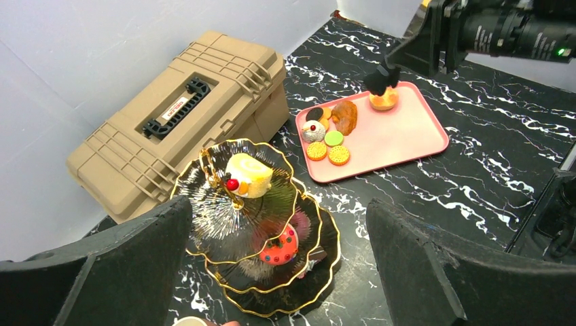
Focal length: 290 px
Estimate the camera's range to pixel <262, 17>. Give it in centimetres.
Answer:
roughly 79.8 cm
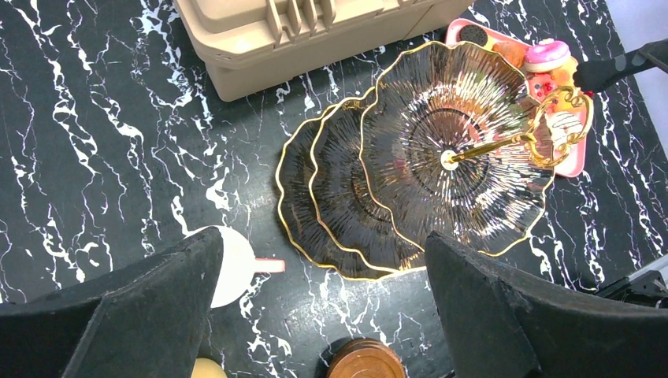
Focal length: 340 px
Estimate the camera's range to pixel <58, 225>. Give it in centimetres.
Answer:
roughly 40.4 cm
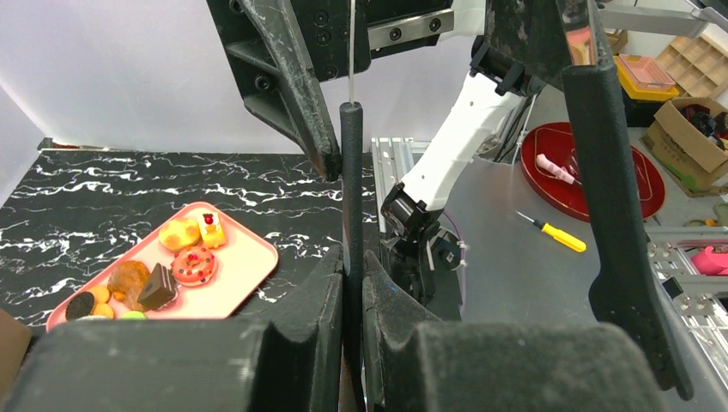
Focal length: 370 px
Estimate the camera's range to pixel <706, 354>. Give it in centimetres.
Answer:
roughly 59.0 cm
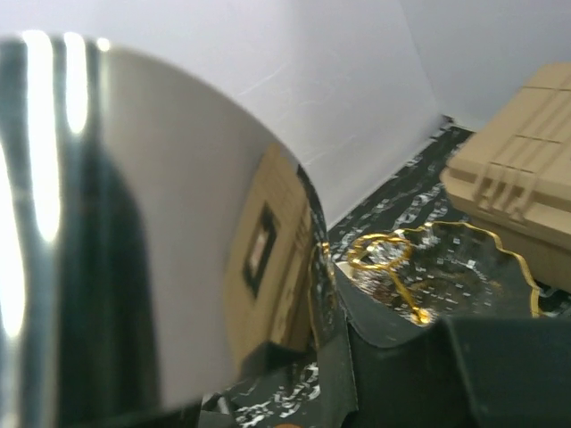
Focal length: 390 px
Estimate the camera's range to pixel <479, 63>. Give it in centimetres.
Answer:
roughly 70.5 cm
